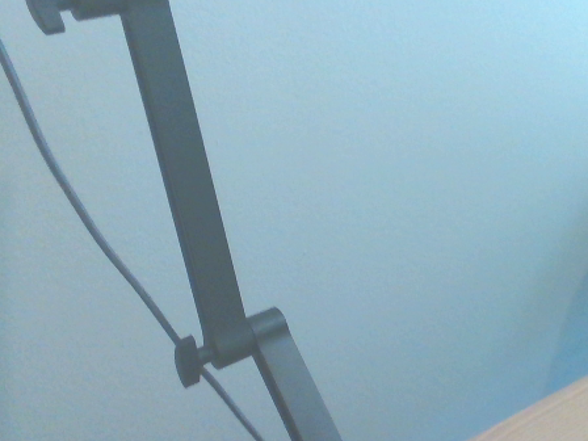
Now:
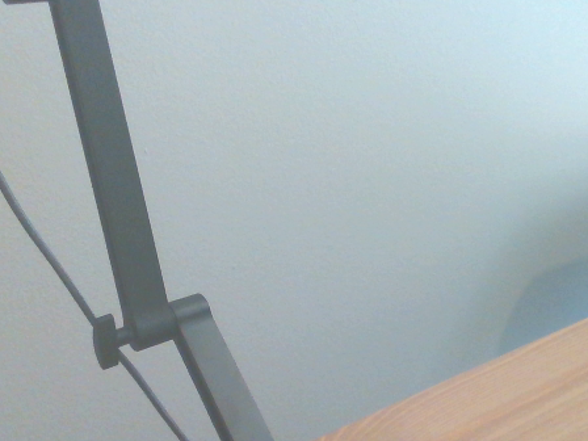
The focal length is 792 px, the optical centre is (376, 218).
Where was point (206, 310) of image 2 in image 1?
[283, 326]
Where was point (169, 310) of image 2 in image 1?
[248, 327]
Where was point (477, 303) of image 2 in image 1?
[545, 271]
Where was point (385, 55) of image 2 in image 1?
[461, 29]
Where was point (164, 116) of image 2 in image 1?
[235, 109]
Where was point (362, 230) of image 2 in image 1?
[433, 207]
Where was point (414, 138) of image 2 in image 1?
[488, 112]
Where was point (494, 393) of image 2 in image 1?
[577, 424]
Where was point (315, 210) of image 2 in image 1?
[385, 191]
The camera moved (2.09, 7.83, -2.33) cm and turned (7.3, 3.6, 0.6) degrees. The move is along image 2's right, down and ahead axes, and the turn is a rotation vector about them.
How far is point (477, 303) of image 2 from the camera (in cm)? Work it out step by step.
Match in image 1: (545, 271)
Lens distortion: small
Corrected for the turn = (545, 271) rotated by (-7.3, -3.6, -0.6) degrees = (497, 371)
Shift in y = 371 - 303 = 68 px
Pixels from centre = 371 - 218 = 153 px
Depth = (focal length · move down - pixels from centre · move ahead) / shift = (792 · 7.83 - 153 · (-2.33)) / 68 = (6201.36 - (-356.49)) / 68 = 6557.85 / 68 = 96.4 cm
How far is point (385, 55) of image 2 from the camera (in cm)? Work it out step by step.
Match in image 1: (461, 29)
Lens distortion: small
Corrected for the turn = (461, 29) rotated by (-7.3, -3.6, -0.6) degrees = (408, 133)
Shift in y = 133 - 55 = 78 px
Pixels from centre = 133 - 218 = -85 px
Depth = (focal length · move down - pixels from centre · move ahead) / shift = (792 · 7.83 - (-85) · (-2.33)) / 78 = (6201.36 - 198.05) / 78 = 6003.31 / 78 = 77.0 cm
